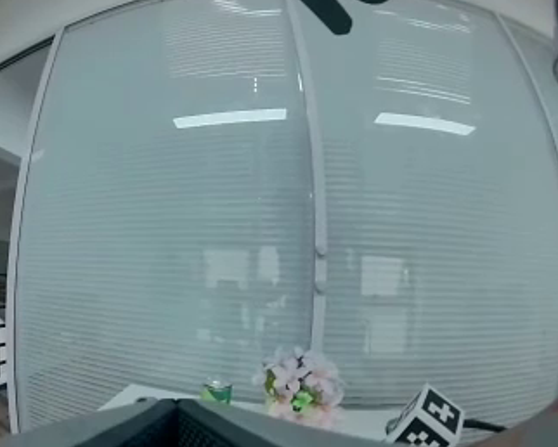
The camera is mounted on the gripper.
distance from camera to the spot at pixel x=162, y=238?
A. 120 cm B. 73 cm
B.

Which of these two is further from the camera: the spot at pixel x=174, y=155, the spot at pixel x=260, y=350?
A. the spot at pixel x=260, y=350 B. the spot at pixel x=174, y=155
B.

What's the depth to the spot at pixel x=246, y=122?
A. 166 cm B. 118 cm C. 84 cm
C.

For the spot at pixel x=236, y=58 and the spot at pixel x=77, y=222, whose distance to the camera is larger?
A. the spot at pixel x=236, y=58 B. the spot at pixel x=77, y=222
A.

